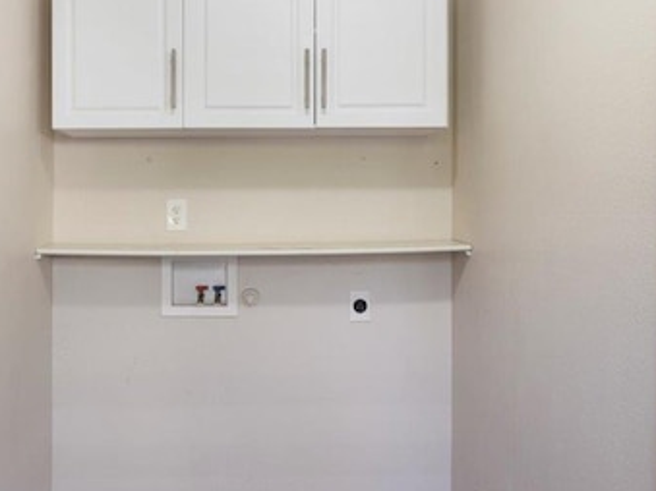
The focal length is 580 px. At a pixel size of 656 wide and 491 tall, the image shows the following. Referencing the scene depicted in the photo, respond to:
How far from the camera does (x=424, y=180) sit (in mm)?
2477

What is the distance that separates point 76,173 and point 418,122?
1357 mm

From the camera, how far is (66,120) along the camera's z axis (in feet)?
6.46

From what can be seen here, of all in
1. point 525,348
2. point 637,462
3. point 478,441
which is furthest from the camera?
point 478,441

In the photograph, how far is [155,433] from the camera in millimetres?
2323

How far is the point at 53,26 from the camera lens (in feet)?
6.39

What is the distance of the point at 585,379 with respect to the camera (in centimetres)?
154

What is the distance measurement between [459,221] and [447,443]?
91cm

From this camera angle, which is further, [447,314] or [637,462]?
[447,314]

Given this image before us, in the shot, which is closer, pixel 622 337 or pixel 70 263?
pixel 622 337

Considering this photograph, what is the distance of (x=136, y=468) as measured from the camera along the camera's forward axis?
2314 mm

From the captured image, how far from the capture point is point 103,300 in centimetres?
228

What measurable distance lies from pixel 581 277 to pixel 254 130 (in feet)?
3.87

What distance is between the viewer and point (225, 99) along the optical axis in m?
2.03

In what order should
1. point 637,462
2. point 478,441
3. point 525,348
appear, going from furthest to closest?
point 478,441 > point 525,348 > point 637,462

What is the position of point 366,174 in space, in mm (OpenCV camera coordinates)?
(145, -292, 2436)

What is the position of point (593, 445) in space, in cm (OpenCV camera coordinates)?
(61, 47, 151)

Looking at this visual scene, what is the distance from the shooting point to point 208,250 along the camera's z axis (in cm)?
213

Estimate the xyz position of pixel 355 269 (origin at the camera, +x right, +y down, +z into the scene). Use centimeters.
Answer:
(10, 10, 243)

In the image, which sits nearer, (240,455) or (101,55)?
(101,55)

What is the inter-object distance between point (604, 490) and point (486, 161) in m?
1.09

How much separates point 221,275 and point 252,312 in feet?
0.64

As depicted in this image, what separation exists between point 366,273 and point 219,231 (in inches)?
24.5
